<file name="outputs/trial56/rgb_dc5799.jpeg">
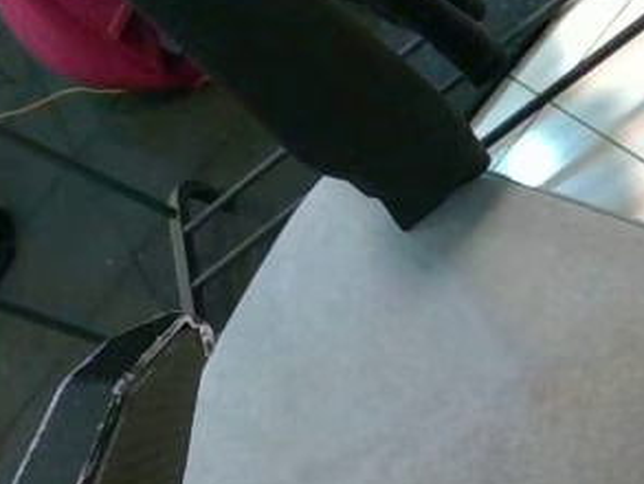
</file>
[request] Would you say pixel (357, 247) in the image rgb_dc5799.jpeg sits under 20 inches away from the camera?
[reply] No.
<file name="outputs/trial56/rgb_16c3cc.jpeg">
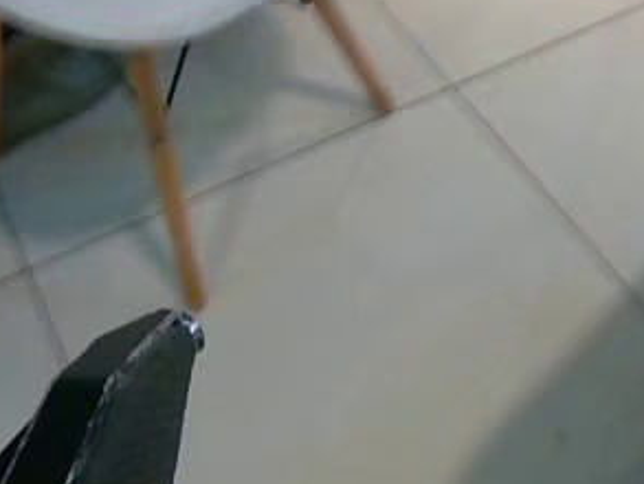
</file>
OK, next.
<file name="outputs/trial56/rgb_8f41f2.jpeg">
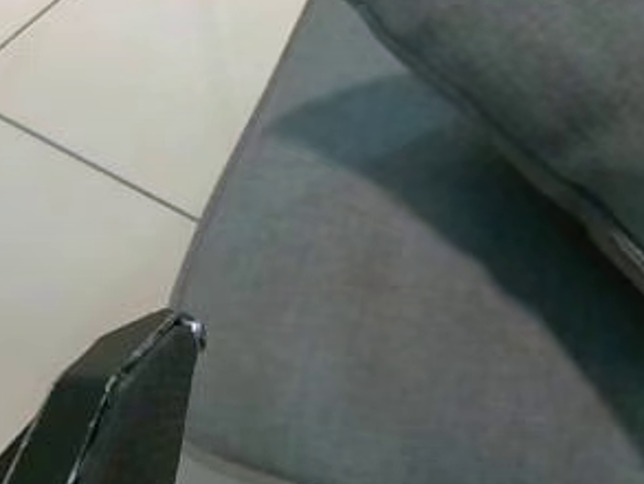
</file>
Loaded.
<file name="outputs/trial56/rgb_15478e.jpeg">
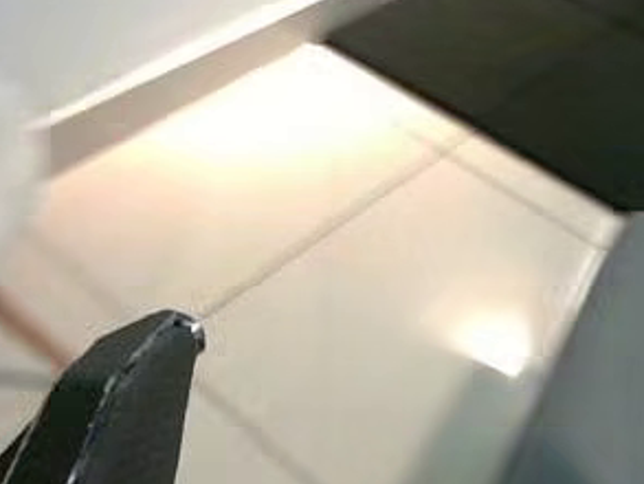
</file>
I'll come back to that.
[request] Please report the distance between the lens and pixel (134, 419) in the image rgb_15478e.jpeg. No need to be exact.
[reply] Approximately 4 inches.
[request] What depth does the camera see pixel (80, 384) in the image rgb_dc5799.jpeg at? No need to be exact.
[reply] Somewhere near 3 inches.
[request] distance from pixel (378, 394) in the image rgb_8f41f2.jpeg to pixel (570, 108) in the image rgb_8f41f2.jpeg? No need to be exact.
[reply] approx 5 inches
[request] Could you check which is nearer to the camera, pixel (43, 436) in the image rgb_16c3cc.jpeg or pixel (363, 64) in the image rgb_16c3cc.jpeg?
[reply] The closer one is pixel (43, 436) in the image rgb_16c3cc.jpeg.
